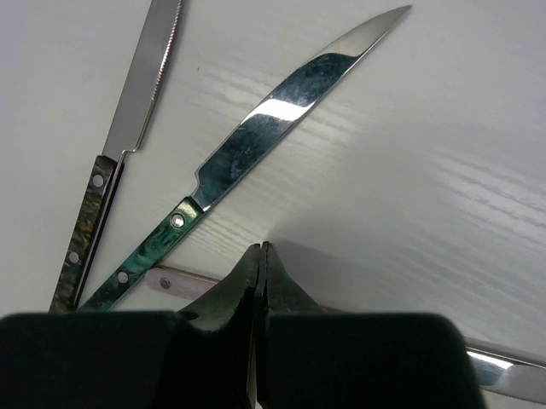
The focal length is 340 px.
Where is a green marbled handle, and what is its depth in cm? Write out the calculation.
Pixel: (165, 234)
Edge pixels: (132, 252), (149, 269)
Size in the image = √((149 - 132)² + (269 - 252)²) = 24 px
Real size ≈ 1.2 cm
Distance from the camera = focal length · real size / size in the image = 340 · 1.2 / 24 = 17.0 cm
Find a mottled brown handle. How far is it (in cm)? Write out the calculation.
Pixel: (88, 229)
Edge pixels: (72, 232), (98, 240)
Size in the image = √((98 - 72)² + (240 - 232)²) = 27 px
Real size ≈ 1.4 cm
Distance from the camera = focal length · real size / size in the image = 340 · 1.4 / 27 = 17.6 cm
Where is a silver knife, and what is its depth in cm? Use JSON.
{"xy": [291, 101], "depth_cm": 13.8}
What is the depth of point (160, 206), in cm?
16.5
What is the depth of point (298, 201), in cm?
14.6
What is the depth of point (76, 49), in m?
0.163
